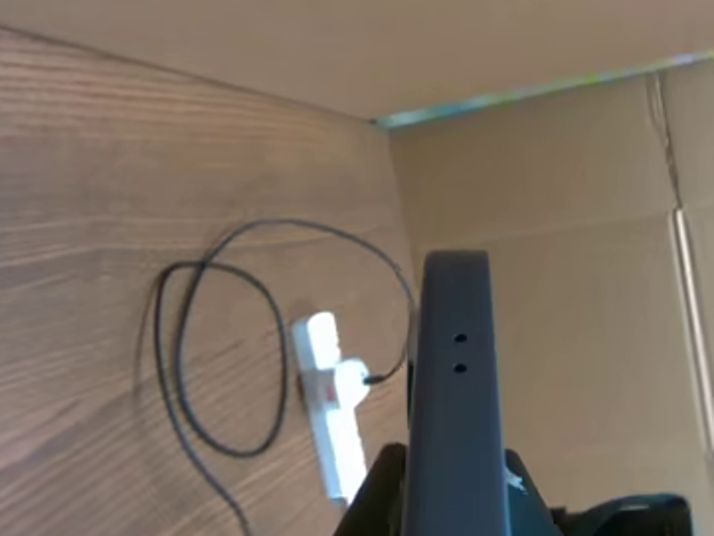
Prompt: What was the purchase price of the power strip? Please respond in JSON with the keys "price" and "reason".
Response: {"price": null, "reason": "The purchase price cannot be determined from the photo."}

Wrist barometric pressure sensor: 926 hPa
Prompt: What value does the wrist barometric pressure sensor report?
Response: The wrist barometric pressure sensor reports 926 hPa.

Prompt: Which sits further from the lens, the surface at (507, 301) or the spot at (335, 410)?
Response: the surface at (507, 301)

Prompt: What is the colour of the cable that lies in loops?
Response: The looped cable is black.

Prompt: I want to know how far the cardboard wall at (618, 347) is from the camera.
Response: ~96.0 cm

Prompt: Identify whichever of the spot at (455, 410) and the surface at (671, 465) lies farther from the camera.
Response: the surface at (671, 465)

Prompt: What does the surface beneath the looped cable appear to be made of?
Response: The surface appears to be made of wood or a wood-effect material.

